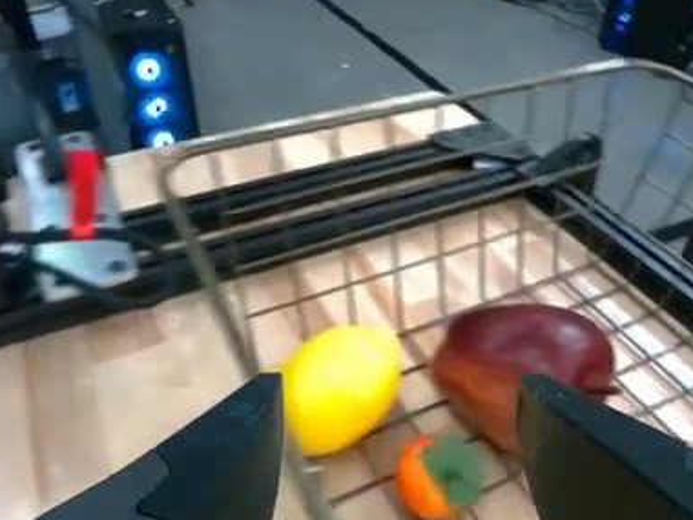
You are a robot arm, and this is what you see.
* **fingertip distance (the lemon):** 15 cm.
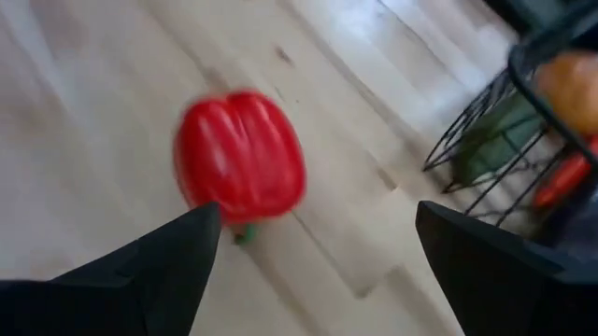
* **fingertip distance (the red bell pepper near <239, 166>):** 7 cm.
